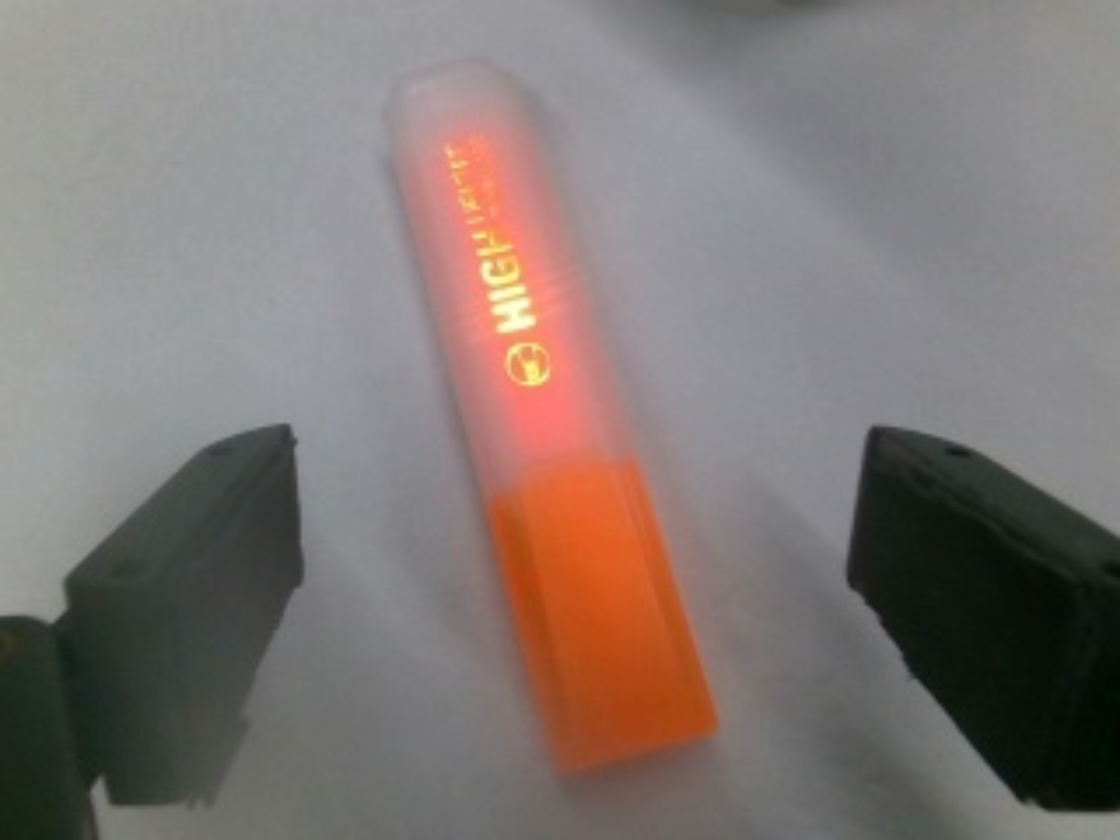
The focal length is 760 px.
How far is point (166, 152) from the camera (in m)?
0.152
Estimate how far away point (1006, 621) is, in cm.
6.8
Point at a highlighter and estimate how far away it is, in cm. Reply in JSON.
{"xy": [617, 680], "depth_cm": 10.3}
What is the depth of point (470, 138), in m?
0.132
